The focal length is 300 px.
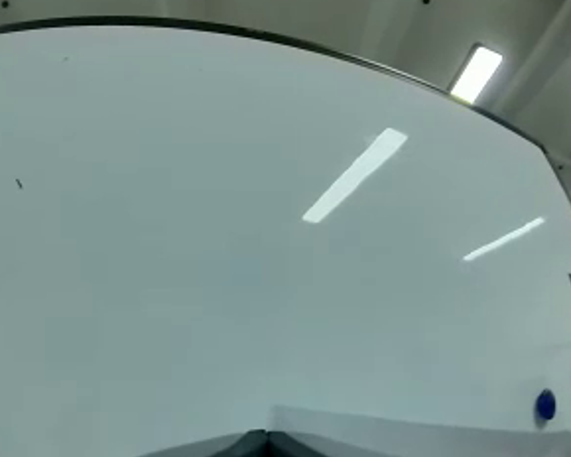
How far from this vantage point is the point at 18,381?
0.11m

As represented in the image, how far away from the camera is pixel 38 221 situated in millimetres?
164

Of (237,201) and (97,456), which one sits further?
(237,201)

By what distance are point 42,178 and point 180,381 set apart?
177 millimetres

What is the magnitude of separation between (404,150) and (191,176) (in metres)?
0.23

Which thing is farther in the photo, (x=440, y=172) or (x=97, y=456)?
(x=440, y=172)

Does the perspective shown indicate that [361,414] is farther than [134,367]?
Yes

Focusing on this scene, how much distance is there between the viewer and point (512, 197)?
1.207 ft

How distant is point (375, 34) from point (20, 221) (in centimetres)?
277.8

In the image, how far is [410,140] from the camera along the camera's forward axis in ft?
1.11

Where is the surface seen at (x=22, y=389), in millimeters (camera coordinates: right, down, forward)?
(-143, 81, 111)

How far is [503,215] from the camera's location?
33.3 cm

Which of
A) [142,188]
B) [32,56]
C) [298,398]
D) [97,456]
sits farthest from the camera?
[32,56]

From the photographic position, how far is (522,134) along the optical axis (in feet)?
1.73

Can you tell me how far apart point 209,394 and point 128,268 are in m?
0.09

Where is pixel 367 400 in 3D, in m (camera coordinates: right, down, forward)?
(0.054, 0.108, 0.165)

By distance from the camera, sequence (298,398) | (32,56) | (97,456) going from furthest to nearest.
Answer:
1. (32,56)
2. (298,398)
3. (97,456)

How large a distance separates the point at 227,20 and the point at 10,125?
8.551ft

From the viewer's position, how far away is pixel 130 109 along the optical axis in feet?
0.79

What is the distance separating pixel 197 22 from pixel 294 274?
36.2cm

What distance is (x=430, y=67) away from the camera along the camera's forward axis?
8.331 feet

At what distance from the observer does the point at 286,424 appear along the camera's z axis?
0.475 feet

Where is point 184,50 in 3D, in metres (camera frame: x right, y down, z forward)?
(-0.110, -0.205, 0.310)
